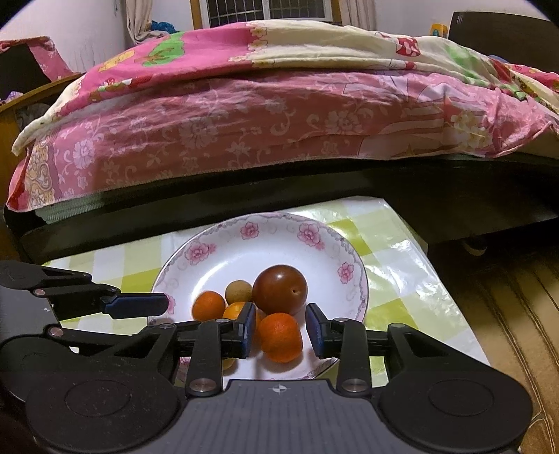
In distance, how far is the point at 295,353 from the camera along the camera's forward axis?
0.166m

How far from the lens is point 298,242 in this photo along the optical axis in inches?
10.07

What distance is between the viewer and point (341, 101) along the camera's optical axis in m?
0.253

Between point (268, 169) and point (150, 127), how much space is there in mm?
153

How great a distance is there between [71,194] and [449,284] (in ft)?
2.562

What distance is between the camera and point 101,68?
0.937ft

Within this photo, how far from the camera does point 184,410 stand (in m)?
0.046

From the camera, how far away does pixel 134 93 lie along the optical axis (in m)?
0.252

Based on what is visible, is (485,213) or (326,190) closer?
(326,190)

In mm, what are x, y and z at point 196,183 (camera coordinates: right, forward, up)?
(-103, 292, 75)

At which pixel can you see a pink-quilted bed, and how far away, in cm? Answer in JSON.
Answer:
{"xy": [244, 115], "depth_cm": 25.6}

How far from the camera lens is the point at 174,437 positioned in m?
0.037

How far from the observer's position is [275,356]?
0.538ft

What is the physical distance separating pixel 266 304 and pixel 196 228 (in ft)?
0.549

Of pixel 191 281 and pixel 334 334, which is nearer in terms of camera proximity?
pixel 334 334

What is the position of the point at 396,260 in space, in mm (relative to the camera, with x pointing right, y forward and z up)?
(113, 239, -14)

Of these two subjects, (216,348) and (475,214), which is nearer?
(216,348)

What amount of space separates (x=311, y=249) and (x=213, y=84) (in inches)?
8.72

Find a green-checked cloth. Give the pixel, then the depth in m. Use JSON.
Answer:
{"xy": [401, 258], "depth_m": 0.239}
